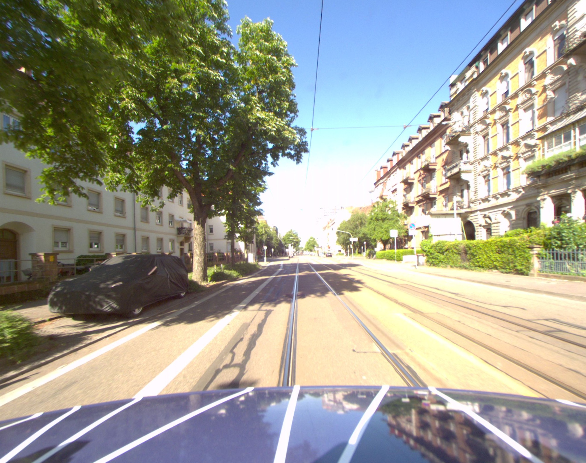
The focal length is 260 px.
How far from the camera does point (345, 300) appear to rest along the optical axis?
8.55 m

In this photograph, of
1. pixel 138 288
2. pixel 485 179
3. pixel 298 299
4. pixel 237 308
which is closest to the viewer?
pixel 138 288

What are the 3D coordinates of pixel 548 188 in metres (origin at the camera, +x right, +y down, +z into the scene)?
(15.22, -2.50, 15.72)

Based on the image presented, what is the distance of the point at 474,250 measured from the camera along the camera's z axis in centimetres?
1595

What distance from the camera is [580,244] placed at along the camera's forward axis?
424 inches

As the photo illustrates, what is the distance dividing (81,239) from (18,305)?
11.8m

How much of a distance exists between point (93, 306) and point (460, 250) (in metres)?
19.8

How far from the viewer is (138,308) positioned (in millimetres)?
6920

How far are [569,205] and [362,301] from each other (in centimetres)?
1691

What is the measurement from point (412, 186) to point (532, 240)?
2964 centimetres

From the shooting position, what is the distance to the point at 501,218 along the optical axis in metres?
21.9

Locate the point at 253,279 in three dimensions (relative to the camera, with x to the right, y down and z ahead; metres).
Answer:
(-2.56, 3.17, 17.06)

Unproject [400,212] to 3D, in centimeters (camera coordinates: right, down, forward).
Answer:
(1785, -309, 4378)

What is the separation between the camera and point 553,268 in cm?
1107

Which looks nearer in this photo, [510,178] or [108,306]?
[108,306]

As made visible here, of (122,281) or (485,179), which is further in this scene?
(485,179)

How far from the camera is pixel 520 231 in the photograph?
60.2 feet

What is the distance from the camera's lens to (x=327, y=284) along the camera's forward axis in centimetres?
1331

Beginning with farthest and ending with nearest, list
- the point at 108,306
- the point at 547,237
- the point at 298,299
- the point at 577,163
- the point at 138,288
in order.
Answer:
1. the point at 577,163
2. the point at 547,237
3. the point at 298,299
4. the point at 138,288
5. the point at 108,306

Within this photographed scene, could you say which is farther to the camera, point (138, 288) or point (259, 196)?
point (259, 196)

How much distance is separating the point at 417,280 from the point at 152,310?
12625 millimetres

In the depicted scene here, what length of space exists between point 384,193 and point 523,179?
3219cm

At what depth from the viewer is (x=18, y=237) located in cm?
1498
